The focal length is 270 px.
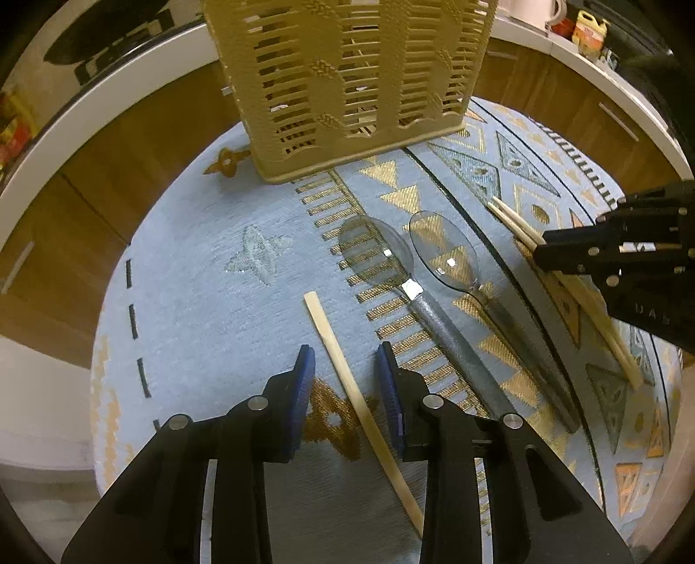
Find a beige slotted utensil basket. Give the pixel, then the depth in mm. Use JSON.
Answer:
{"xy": [347, 87], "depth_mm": 123}

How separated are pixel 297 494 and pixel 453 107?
0.28 metres

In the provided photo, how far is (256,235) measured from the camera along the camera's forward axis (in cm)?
15.7

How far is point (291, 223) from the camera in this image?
0.522 feet

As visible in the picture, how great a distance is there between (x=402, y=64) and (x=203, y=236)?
0.556ft

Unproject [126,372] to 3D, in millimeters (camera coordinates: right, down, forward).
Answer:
(-146, 56, 125)

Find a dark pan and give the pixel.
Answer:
(108, 39)

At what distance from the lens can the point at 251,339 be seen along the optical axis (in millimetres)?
133

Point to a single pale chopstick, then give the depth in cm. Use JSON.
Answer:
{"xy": [328, 336], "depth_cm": 13.1}

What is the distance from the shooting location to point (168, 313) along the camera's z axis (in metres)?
0.14

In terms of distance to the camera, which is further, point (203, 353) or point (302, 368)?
point (203, 353)

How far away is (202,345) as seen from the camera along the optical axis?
132 mm

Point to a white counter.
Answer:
(108, 103)

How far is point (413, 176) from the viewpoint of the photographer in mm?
171

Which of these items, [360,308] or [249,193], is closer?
[360,308]

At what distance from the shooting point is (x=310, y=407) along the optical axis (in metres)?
0.12

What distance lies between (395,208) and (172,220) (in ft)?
0.54

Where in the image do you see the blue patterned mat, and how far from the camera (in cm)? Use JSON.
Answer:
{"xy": [195, 282], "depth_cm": 14.7}

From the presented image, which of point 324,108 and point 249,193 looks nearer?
point 324,108

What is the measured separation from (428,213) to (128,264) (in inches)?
8.78

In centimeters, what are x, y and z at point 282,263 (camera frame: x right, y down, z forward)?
(-3.6, -1.3, 14.9)

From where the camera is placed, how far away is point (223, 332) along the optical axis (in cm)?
13.5
